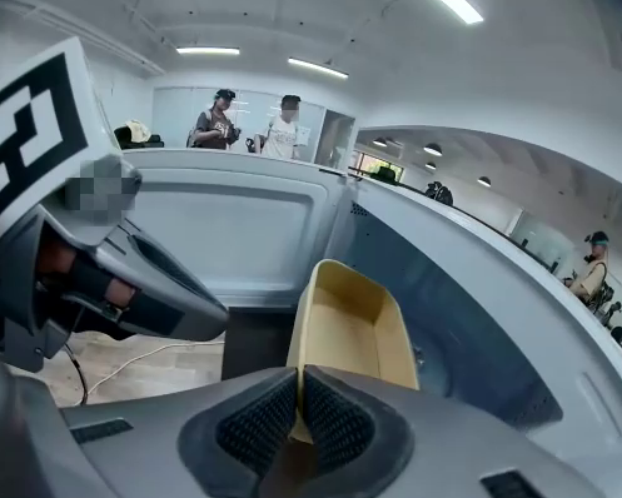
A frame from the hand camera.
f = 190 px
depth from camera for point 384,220 19.1 centimeters
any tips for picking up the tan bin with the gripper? pinch a wall at the rim, keep it level
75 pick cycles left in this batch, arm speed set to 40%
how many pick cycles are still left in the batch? 75 cycles
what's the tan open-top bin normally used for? holding or storing small items
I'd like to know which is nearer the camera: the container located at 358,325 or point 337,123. The container located at 358,325
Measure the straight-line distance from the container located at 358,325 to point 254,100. 537.3 centimeters
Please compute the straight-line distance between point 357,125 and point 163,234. 593.0 centimeters
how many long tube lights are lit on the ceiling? three
